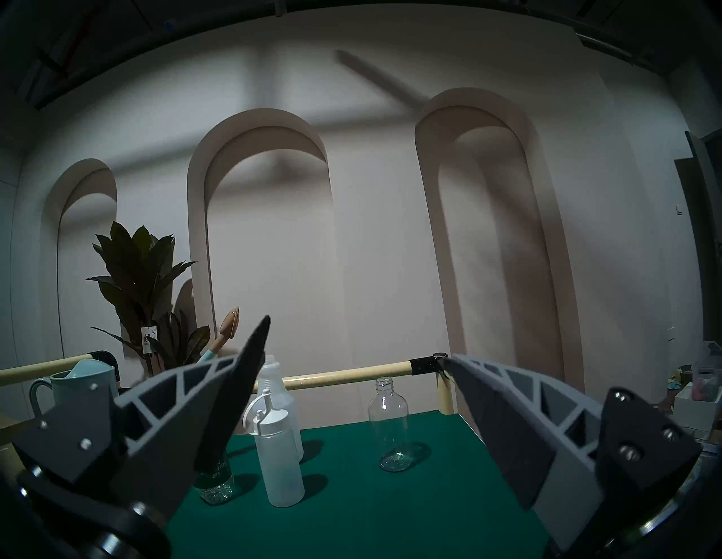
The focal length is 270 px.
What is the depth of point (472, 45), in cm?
155.0
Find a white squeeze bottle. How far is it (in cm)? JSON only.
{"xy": [274, 443], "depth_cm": 33.4}
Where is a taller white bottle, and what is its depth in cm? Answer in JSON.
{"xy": [282, 398], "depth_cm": 44.2}
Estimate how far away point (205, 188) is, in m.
1.64
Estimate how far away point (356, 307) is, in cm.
141.5
